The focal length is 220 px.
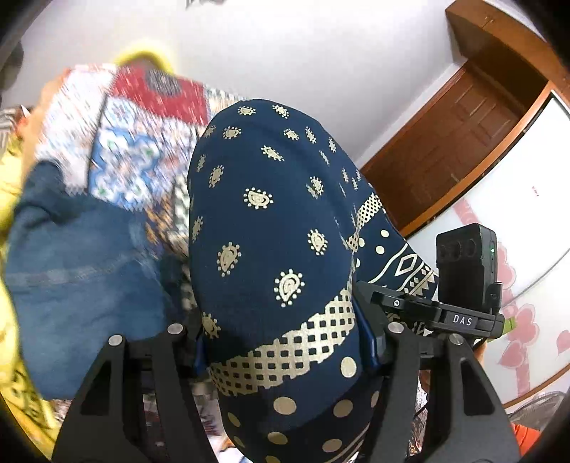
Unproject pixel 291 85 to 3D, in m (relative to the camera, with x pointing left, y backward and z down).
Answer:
(-0.037, -1.192, -0.946)

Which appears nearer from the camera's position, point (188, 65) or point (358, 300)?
point (358, 300)

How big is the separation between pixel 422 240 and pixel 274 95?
1317mm

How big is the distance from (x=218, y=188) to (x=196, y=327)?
0.225 feet

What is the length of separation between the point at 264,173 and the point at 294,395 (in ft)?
0.338

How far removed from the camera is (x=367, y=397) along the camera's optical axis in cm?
7.3

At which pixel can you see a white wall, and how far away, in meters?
(303, 53), 0.999 meters

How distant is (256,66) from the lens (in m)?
0.990

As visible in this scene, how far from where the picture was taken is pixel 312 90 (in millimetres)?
1278

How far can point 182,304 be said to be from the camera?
0.726 feet

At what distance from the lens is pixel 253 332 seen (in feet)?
0.250

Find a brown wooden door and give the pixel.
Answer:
(460,142)

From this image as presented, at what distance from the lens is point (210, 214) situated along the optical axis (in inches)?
3.99

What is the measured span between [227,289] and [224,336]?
0.064 feet

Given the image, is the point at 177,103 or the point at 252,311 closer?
the point at 252,311

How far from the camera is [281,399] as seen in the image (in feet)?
0.219

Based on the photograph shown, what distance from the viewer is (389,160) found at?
1958 mm

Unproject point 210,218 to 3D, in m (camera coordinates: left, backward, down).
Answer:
(0.036, -0.100, -0.006)

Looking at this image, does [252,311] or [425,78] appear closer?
[252,311]
